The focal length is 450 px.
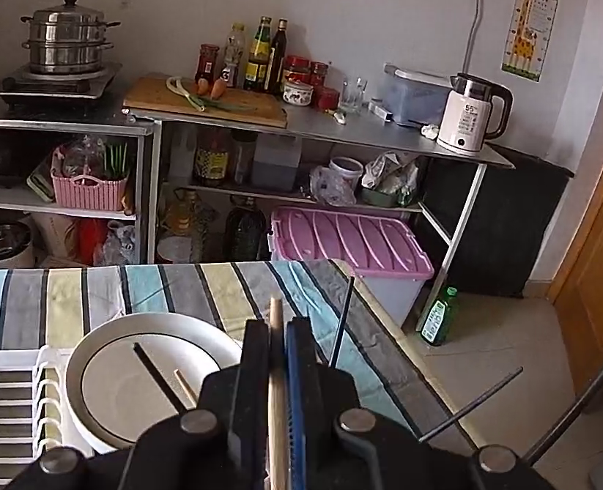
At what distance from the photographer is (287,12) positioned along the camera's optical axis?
4.644 feet

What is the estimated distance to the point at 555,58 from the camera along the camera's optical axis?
1.69 m

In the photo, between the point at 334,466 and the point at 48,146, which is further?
the point at 48,146

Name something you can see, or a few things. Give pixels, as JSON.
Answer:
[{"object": "wooden chopstick", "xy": [278, 452]}]

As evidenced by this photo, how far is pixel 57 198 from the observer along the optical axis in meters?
1.14

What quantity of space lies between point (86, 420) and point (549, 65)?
6.959ft

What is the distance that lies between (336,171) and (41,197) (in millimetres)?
998

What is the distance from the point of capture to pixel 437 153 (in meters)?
1.28

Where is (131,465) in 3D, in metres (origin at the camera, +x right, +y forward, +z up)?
(-0.028, 0.066, -0.038)

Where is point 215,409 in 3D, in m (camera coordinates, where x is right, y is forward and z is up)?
(-0.017, 0.086, -0.034)

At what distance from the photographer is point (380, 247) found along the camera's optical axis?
1.54 m

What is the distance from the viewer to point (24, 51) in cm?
127.1

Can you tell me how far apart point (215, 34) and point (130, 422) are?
1.40 meters

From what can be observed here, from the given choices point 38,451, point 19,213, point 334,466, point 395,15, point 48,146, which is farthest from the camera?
point 395,15

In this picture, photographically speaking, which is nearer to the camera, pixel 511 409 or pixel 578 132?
pixel 511 409

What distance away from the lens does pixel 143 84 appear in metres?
1.23

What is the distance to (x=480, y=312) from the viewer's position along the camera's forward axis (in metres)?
1.90

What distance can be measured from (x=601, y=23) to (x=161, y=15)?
1.84m
